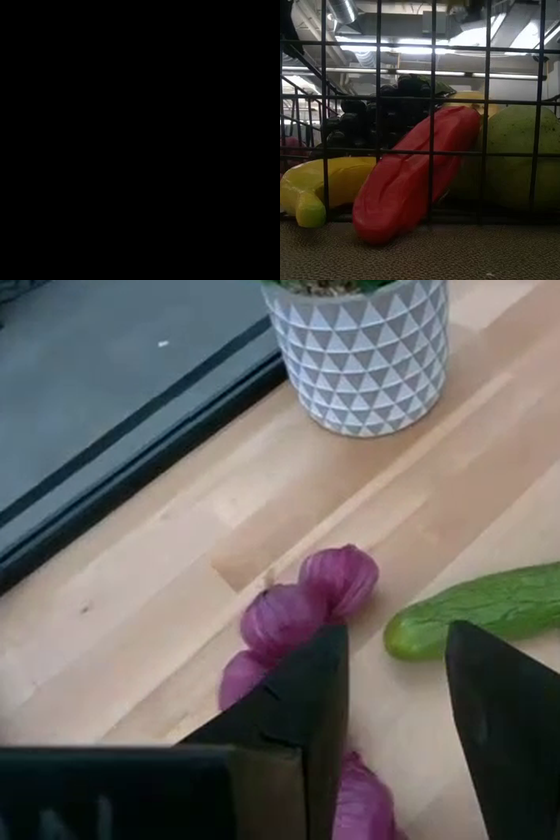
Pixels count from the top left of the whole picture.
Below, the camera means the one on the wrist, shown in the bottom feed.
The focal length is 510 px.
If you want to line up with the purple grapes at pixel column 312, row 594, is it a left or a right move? left
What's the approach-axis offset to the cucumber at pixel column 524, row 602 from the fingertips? 18.6 centimetres
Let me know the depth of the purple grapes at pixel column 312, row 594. 31.5 centimetres
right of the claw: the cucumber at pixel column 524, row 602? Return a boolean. true
